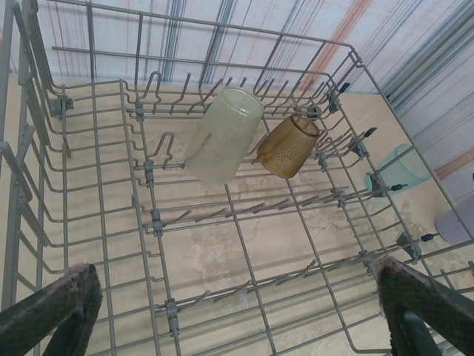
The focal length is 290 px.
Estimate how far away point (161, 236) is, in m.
0.393
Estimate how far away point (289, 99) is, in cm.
64.3
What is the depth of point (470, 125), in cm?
67.0
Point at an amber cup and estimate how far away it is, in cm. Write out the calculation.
Pixel: (284, 152)
Opposite edges: (268, 170), (310, 121)
Apparent size = √((310 - 268)² + (170 - 121)²) = 65 px
Actual size ≈ 9.5 cm
Depth = focal length × actual size / apparent size = 290 × 9.5 / 65 = 42.4 cm
